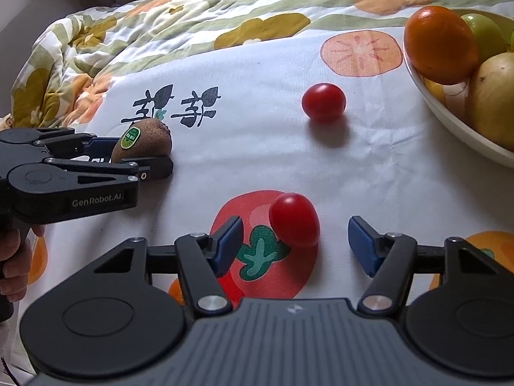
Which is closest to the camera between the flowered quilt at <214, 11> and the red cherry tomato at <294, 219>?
The red cherry tomato.
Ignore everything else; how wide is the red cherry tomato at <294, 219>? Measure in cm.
2.9 cm.
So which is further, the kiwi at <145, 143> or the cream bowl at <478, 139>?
The kiwi.
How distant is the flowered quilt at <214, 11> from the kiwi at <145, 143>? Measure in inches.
31.3 in.
